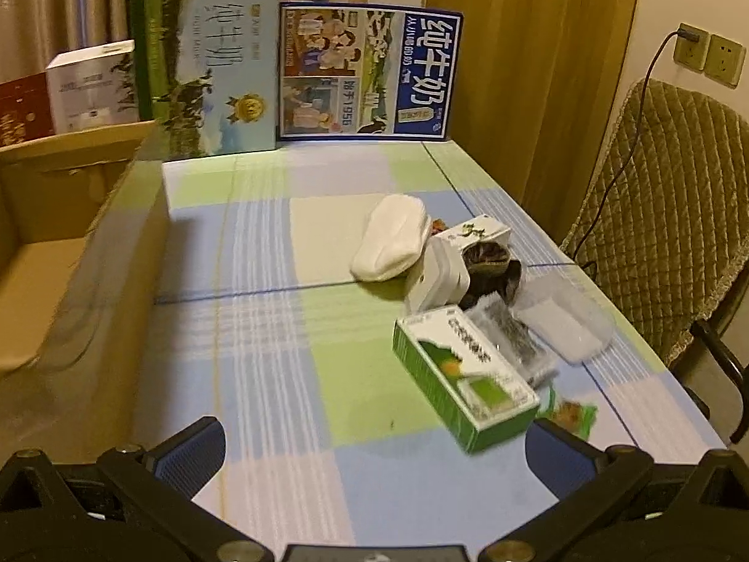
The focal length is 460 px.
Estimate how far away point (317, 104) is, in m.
0.665
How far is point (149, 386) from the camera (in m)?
0.317
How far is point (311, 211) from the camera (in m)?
0.532
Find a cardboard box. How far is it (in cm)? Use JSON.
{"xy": [92, 84], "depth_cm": 49.3}
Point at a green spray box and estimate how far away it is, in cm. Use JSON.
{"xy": [485, 403], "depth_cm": 29.4}
